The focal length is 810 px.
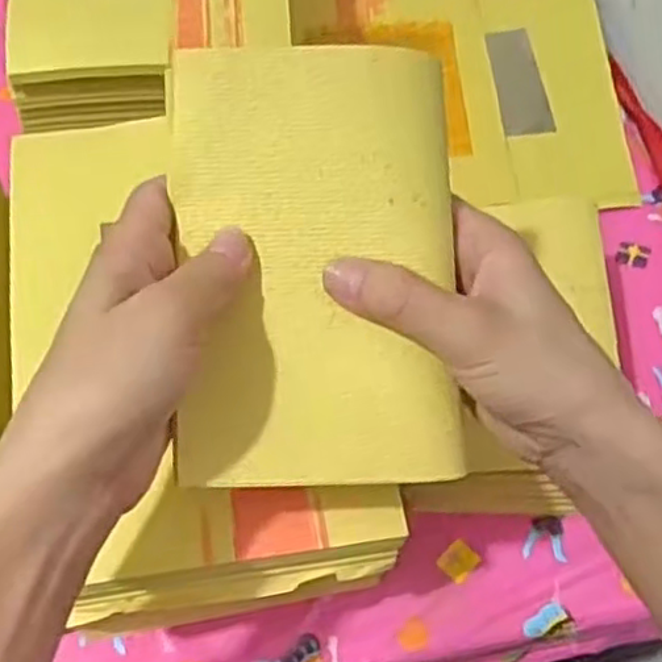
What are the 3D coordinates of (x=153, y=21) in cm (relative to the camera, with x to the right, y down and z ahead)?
(-10.3, -17.9, 46.6)

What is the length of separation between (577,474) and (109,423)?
0.175 m

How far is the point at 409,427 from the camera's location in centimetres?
30.8

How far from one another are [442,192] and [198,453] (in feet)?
0.445

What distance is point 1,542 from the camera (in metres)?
0.231

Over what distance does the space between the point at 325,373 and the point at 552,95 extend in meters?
0.414

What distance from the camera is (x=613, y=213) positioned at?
0.582 metres

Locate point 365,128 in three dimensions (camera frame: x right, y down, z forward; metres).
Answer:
(0.013, -0.076, 0.305)

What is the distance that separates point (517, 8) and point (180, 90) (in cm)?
43.9

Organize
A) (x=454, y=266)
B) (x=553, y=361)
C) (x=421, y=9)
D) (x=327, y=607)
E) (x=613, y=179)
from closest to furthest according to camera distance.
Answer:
(x=553, y=361) < (x=454, y=266) < (x=327, y=607) < (x=613, y=179) < (x=421, y=9)

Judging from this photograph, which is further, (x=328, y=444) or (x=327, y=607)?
(x=327, y=607)

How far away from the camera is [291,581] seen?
35.5cm

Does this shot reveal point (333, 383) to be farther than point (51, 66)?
No

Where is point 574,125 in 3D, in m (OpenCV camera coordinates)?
(0.181, -0.153, 0.611)

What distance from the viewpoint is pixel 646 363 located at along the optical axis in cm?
51.9

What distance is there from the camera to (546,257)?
471mm

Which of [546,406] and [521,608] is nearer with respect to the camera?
[546,406]

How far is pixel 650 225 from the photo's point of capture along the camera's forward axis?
574 millimetres

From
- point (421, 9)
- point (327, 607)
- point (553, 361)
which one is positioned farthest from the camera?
point (421, 9)

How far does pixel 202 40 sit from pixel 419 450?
28.0 cm

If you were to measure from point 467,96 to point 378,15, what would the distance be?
0.346 feet

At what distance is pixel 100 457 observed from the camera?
241 mm

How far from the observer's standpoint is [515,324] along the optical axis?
11.55 inches
